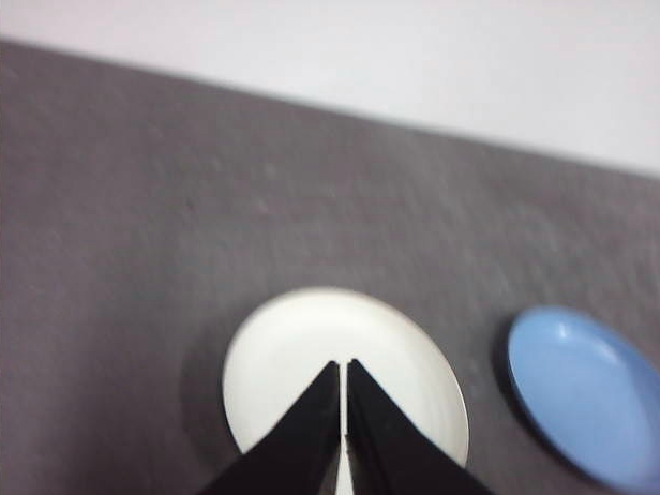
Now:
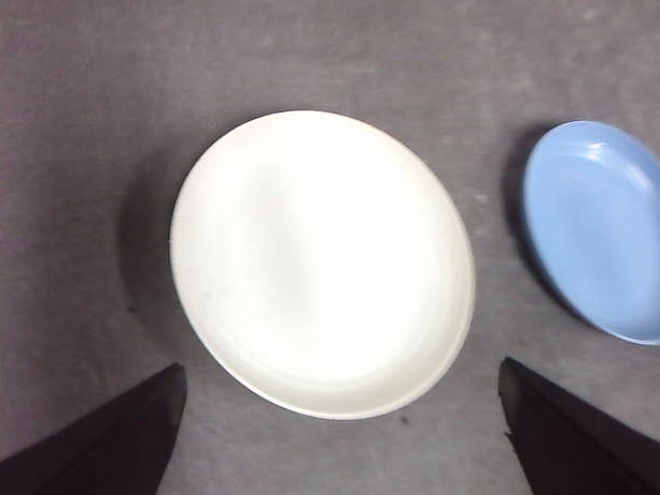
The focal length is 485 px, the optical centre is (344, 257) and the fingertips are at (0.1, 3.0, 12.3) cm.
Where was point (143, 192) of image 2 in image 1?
[196, 357]
